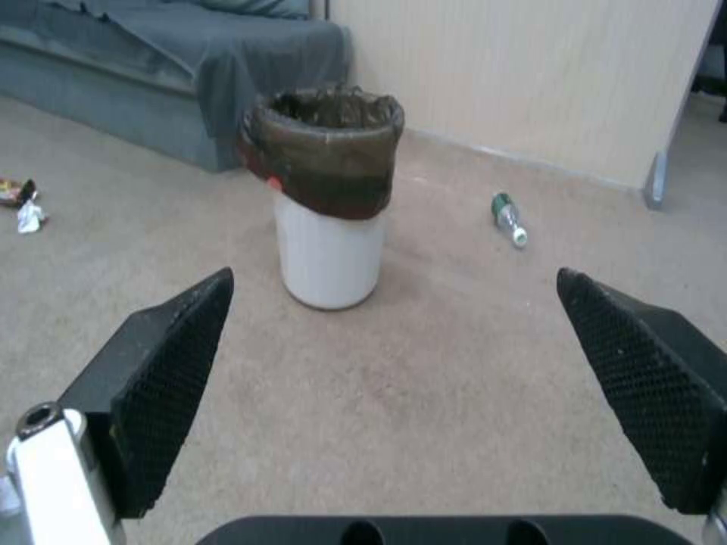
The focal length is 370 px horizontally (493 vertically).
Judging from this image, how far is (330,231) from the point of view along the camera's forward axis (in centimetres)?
63.0

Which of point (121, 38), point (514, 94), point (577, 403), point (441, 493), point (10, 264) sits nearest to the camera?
point (441, 493)

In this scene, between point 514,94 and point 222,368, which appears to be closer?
point 222,368

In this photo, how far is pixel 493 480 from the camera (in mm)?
478

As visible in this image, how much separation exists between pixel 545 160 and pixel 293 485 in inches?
55.54

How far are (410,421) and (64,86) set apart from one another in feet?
5.284

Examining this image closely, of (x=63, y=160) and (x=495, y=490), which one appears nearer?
(x=495, y=490)

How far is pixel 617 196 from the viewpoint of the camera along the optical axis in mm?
1283

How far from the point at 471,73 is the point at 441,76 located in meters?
0.123

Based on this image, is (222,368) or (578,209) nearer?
(222,368)

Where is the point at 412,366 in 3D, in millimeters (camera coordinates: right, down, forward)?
(78, 119, 618)

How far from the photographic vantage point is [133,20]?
106.5 cm

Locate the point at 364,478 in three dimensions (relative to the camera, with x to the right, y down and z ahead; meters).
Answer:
(-0.001, 0.198, 0.469)

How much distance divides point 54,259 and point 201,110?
0.453 meters

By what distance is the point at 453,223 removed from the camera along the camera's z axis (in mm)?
1014

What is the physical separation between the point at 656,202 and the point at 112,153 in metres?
1.800

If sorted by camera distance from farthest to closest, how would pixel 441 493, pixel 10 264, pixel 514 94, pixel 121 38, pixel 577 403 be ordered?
pixel 514 94 > pixel 121 38 > pixel 10 264 > pixel 577 403 > pixel 441 493

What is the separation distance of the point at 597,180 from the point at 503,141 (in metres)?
0.368

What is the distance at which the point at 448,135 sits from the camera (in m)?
1.620

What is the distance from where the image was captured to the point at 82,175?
3.453 feet

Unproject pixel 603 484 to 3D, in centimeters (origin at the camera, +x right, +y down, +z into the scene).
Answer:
(31.8, 21.3, 48.9)

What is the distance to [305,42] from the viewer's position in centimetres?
133.1

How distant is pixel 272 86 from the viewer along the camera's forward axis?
1.192 meters
